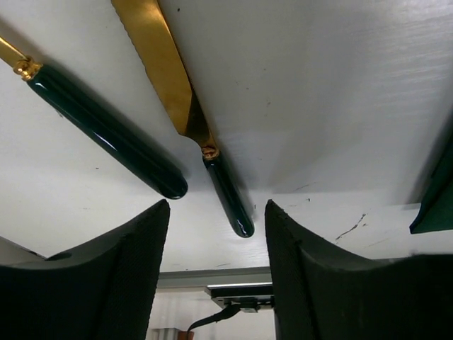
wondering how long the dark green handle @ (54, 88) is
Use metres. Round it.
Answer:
0.08m.
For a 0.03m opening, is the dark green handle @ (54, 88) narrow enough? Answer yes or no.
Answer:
Yes.
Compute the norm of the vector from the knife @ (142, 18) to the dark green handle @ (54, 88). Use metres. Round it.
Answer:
0.04m.
